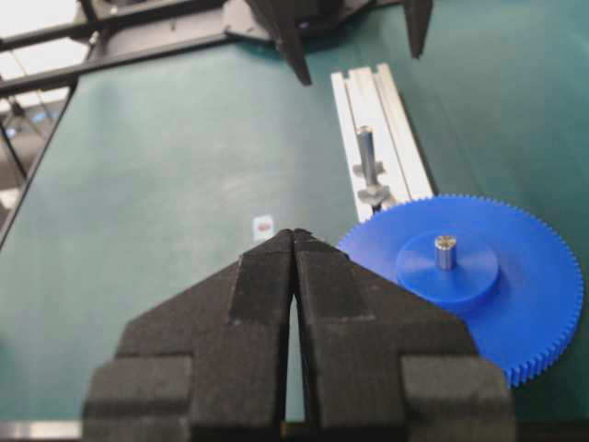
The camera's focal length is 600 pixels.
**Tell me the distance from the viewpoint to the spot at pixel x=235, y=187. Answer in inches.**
It's roughly 22.1 in from the lens.

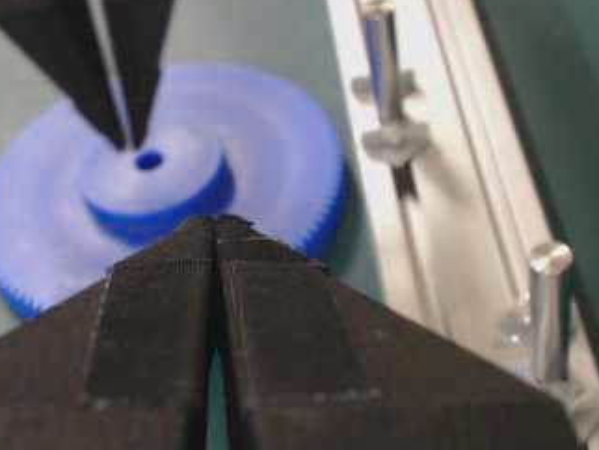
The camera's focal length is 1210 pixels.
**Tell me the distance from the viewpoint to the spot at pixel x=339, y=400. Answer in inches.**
It's roughly 3.8 in from the lens.

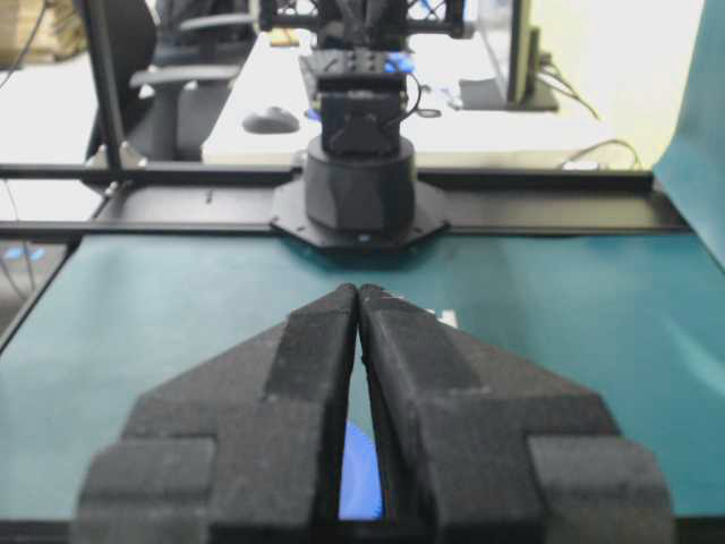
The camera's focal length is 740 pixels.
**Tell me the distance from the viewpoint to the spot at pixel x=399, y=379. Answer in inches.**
It's roughly 4.0 in from the lens.

